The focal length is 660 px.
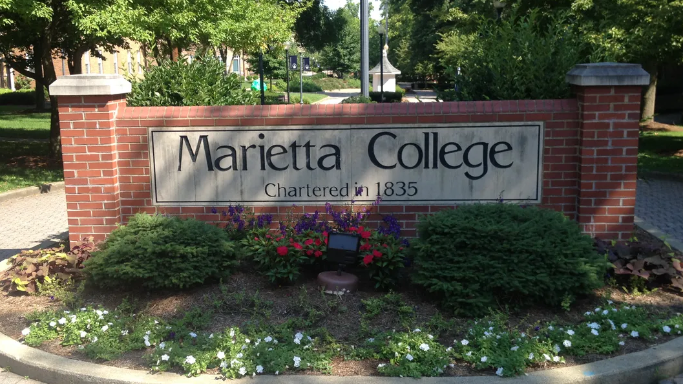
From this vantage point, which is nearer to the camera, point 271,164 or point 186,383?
point 186,383

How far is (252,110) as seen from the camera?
5.95 meters

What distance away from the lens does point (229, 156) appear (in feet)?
19.8

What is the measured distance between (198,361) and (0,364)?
1533mm

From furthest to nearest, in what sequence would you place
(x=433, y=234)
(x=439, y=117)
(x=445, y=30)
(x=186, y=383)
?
(x=445, y=30) → (x=439, y=117) → (x=433, y=234) → (x=186, y=383)

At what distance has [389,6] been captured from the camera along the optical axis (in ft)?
242

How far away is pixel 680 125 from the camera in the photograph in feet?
68.6

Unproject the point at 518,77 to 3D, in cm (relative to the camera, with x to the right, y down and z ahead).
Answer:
(163, -106, 608)

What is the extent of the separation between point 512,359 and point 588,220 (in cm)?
229

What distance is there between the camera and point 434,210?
19.7ft

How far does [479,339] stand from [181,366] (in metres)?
1.91

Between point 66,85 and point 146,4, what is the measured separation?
21.0 ft

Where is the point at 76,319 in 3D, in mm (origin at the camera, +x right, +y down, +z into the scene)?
(-1917, 924, 4727)

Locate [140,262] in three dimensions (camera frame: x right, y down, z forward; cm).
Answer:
(-155, 54, 505)

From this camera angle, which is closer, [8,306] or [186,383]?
[186,383]

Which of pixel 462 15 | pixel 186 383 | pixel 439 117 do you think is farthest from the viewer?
pixel 462 15

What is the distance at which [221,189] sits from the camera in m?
6.09

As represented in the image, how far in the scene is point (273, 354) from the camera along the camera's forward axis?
13.5 feet

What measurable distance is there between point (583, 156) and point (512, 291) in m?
1.64

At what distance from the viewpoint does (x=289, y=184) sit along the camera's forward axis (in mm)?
6069

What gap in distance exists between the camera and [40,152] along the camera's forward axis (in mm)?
16103

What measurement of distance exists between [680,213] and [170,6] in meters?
8.84

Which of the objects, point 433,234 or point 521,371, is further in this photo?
point 433,234
